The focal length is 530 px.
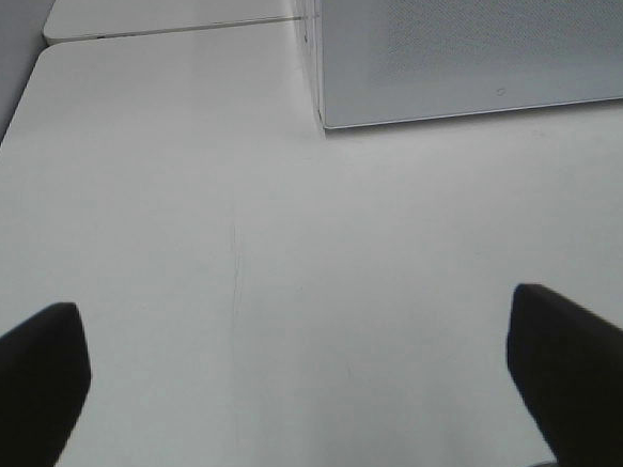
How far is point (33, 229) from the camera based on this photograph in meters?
0.471

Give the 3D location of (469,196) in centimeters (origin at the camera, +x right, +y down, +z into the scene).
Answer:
(13.8, -3.3, 46.4)

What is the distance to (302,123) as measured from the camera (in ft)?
1.758

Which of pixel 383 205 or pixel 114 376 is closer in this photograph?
pixel 114 376

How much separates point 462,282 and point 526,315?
1.017ft

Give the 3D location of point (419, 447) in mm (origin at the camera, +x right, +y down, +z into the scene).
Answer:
(68, 135, 347)

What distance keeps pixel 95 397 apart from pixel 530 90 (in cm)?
44.7

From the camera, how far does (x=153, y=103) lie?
569mm

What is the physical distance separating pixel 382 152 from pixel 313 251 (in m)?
0.130

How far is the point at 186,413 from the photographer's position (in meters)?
0.368

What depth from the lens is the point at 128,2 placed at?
0.699m

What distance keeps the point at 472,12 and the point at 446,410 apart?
0.990 feet

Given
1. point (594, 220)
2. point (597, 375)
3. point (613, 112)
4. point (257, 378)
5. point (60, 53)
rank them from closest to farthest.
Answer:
point (597, 375), point (257, 378), point (594, 220), point (613, 112), point (60, 53)

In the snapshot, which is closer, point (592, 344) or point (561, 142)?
point (592, 344)

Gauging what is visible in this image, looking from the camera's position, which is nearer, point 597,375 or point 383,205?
point 597,375

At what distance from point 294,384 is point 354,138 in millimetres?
250

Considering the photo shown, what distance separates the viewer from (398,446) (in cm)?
34.8

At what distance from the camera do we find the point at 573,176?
474mm

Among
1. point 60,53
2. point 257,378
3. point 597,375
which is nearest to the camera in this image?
point 597,375

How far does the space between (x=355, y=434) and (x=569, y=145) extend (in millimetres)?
331

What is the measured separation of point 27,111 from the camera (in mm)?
571

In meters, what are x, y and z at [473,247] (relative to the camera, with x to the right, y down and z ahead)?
(0.132, 0.011, 0.435)

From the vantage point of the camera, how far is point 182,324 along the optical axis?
1.336 feet
